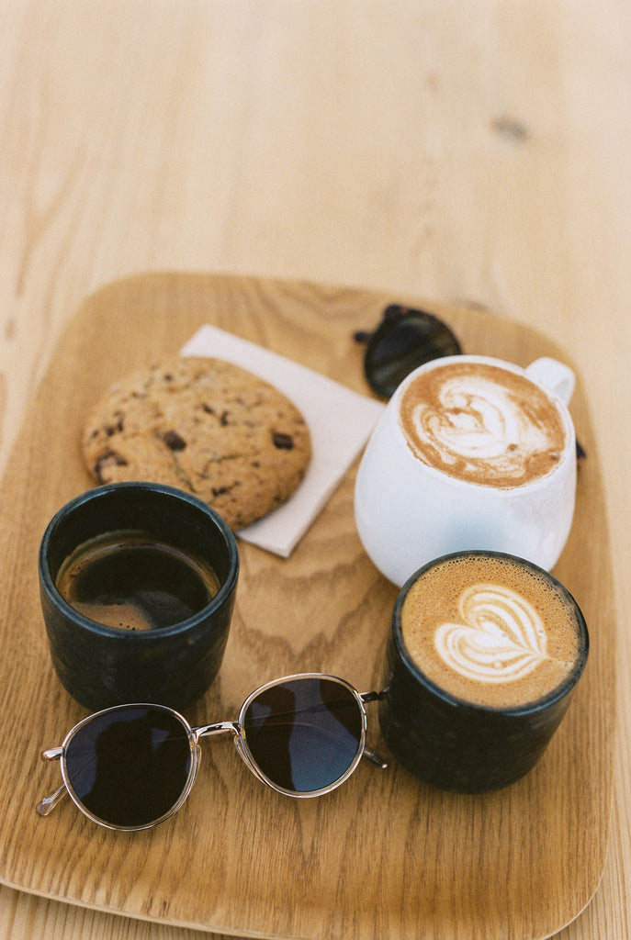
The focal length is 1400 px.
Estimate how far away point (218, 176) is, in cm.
89.7
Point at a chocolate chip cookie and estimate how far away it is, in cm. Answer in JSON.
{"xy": [201, 435], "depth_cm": 64.8}
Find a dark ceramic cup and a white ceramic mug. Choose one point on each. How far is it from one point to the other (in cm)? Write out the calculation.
Dark ceramic cup: at (467, 643), depth: about 52.8 cm
White ceramic mug: at (462, 506), depth: about 56.3 cm
Gap in the image plane: about 5.1 cm
Depth gap = 56.3 - 52.8 = 3.5 cm
Total distance = sqrt(gap in the image plane^2 + depth gap^2) = sqrt(5.1^2 + 3.5^2) = 6.2 cm
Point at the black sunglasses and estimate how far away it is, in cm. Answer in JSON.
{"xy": [166, 749], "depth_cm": 54.0}
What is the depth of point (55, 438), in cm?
65.7
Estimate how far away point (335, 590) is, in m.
0.621
